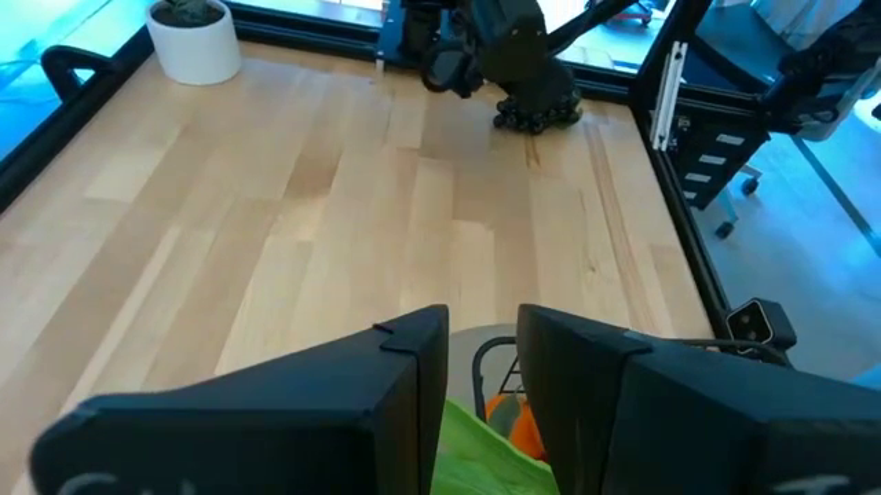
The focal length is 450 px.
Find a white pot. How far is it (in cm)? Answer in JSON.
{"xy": [197, 50], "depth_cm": 54.4}
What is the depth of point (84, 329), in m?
0.36
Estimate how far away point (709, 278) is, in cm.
51.0
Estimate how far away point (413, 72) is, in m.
0.68
